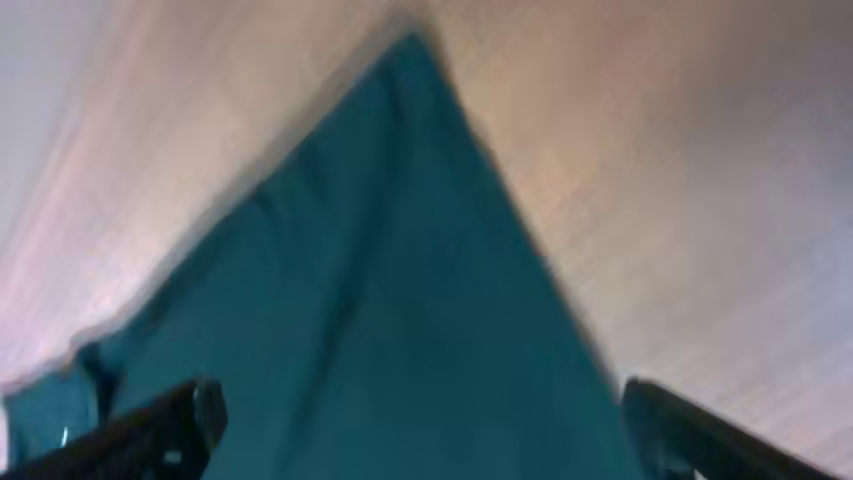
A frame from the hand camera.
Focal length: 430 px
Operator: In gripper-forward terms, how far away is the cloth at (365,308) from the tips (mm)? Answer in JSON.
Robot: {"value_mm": 148}
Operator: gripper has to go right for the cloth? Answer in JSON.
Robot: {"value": false}
